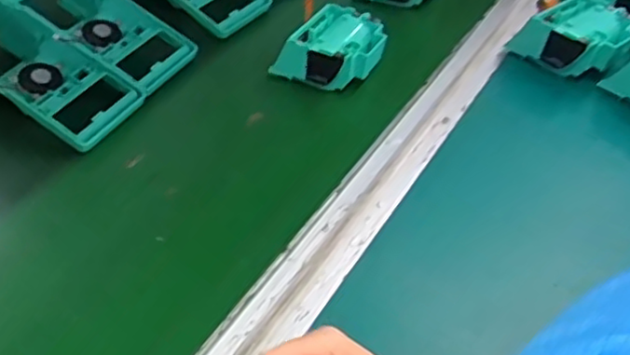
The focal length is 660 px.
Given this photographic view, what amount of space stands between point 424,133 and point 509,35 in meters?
0.176

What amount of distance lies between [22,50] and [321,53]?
263 mm

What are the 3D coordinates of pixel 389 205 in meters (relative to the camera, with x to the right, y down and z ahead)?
(0.048, 0.019, 0.463)

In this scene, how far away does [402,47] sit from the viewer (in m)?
0.693

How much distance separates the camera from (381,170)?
0.478 meters

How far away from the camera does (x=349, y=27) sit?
0.555 metres

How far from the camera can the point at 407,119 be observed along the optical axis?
52.1 cm

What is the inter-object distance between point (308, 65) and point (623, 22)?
0.262m

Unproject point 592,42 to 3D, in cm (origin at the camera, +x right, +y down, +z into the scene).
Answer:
(21.3, -10.7, 55.2)

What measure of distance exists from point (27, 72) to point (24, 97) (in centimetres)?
3.1

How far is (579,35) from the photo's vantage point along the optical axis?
1.849 ft

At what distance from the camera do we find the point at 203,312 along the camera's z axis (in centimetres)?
79.8

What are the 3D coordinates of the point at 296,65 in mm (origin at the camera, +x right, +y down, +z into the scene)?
(-17, -93, 545)

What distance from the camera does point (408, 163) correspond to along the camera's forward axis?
0.487 metres

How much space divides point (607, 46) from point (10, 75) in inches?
18.42

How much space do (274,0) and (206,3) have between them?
79 mm

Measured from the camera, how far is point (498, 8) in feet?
2.181

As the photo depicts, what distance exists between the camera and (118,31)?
1.860 ft
